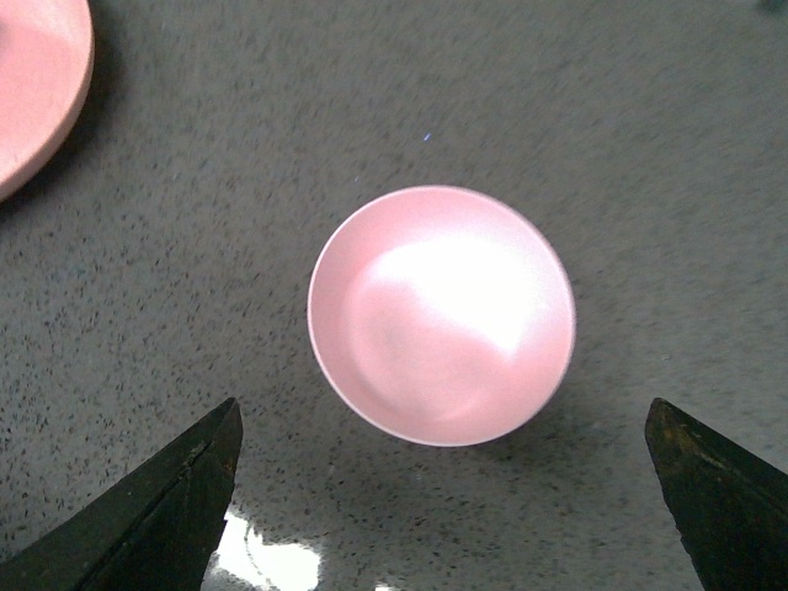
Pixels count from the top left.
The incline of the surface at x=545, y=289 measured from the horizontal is 65°.
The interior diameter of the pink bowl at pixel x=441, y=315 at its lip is 4.5 inches.
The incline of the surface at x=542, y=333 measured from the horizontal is 64°.
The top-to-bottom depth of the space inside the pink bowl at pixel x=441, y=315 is 1.7 inches.
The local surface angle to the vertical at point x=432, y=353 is 87°.
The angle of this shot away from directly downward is 19°.
